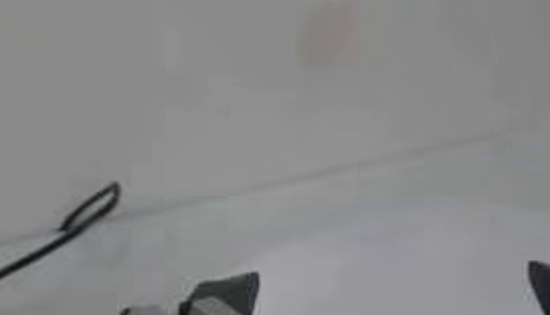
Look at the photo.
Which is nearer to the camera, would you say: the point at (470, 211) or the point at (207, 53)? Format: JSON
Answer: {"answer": "point at (470, 211)"}
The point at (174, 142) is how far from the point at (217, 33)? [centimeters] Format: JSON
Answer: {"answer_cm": 12.2}
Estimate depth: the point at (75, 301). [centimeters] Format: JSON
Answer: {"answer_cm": 58.6}
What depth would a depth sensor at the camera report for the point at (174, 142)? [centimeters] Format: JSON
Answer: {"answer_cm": 70.2}
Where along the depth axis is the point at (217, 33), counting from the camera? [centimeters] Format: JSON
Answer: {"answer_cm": 66.1}
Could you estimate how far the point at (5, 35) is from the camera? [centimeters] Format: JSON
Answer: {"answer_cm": 67.8}
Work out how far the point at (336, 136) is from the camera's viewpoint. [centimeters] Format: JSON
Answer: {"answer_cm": 68.9}
